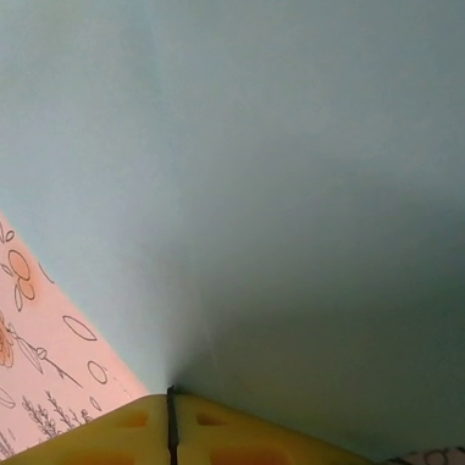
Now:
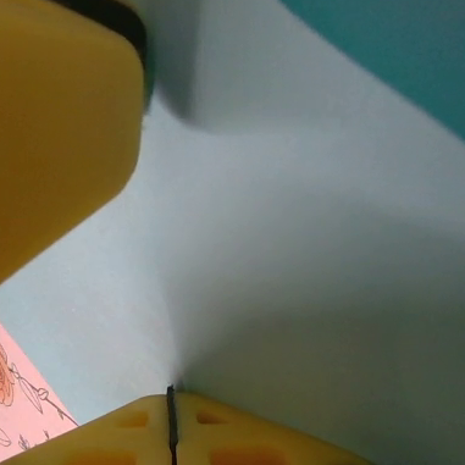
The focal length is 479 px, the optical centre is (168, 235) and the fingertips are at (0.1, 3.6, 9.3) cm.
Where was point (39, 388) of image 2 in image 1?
[37, 348]
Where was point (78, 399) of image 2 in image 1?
[77, 357]
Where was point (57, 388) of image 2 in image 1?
[55, 347]
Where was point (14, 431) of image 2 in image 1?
[16, 392]
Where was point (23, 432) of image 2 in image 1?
[26, 393]
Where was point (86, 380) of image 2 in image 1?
[82, 336]
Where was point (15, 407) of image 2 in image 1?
[16, 368]
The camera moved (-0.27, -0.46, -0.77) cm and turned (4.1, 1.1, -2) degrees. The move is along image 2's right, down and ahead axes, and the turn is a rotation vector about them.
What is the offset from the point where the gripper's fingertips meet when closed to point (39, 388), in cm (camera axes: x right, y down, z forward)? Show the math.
In image 1: (37, 348)
Lens distortion: small
Without the rotation = (37, 348) rotated by (-4.1, -1.1, 2) degrees = (20, 381)
Shift in x = 20 - 39 = -19 px
Pixels from centre = 20 - 168 = -148 px
Depth = (focal length * move right - pixels from centre * move ahead) / shift = (479 * (-0.27) - (-148) * (-0.77)) / (-19) = (-129.33 - 113.96) / (-19) = -243.29 / (-19) = 12.8 cm
Right of the camera = (x - centre x) * depth / focal length = (39 - 168) * 12.8 / 479 = -3.4 cm
Down from the camera = (y - centre y) * depth / focal length = (388 - 235) * 12.8 / 479 = 4.1 cm
From the fingertips = (right, down, depth) - fingertips = (-3.4, 4.1, 12.8) - (0.1, 3.6, 9.3) = (-3.5, 0.5, 3.5) cm
Between the fingers? no
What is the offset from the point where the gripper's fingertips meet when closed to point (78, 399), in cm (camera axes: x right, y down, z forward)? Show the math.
In image 1: (77, 357)
Lens distortion: small
Without the rotation = (77, 357) rotated by (-4.1, -1.1, 2) degrees = (60, 391)
Shift in x = 60 - 78 = -18 px
Pixels from centre = 60 - 168 = -108 px
Depth = (focal length * move right - pixels from centre * move ahead) / shift = (479 * (-0.27) - (-108) * (-0.77)) / (-18) = (-129.33 - 83.16) / (-18) = -212.49 / (-18) = 11.8 cm
Right of the camera = (x - centre x) * depth / focal length = (78 - 168) * 11.8 / 479 = -2.2 cm
Down from the camera = (y - centre y) * depth / focal length = (399 - 235) * 11.8 / 479 = 4.0 cm
From the fingertips = (right, down, depth) - fingertips = (-2.2, 4.0, 11.8) - (0.1, 3.6, 9.3) = (-2.3, 0.4, 2.5) cm
Between the fingers? no
